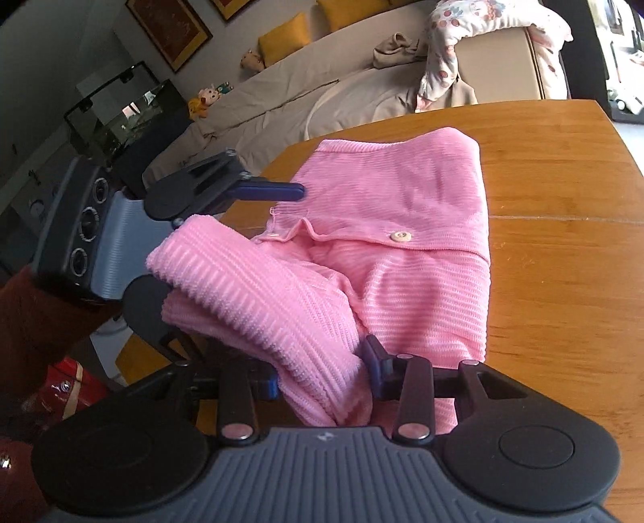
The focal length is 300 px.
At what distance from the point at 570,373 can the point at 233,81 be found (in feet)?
8.447

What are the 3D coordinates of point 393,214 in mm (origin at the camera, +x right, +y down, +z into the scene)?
(50, -44, 217)

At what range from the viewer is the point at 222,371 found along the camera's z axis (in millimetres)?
85

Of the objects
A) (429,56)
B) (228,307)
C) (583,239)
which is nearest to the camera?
(228,307)

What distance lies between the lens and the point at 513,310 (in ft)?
0.523

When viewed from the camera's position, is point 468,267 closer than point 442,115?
Yes

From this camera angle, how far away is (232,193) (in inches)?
8.59

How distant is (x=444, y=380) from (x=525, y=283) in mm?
125

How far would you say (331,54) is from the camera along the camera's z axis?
4.286 feet

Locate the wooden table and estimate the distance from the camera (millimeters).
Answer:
[564, 241], 164 millimeters

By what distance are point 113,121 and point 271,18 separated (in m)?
1.836

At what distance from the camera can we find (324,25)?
1307mm

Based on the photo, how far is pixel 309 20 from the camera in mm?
1326

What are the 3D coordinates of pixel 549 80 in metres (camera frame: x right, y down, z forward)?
(0.606, -0.524, 0.512)

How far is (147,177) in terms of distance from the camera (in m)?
2.058

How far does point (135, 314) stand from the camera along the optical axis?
0.174 m

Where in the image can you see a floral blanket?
(463, 23)

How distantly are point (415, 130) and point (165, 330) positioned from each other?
391 mm

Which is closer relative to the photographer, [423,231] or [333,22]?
[423,231]
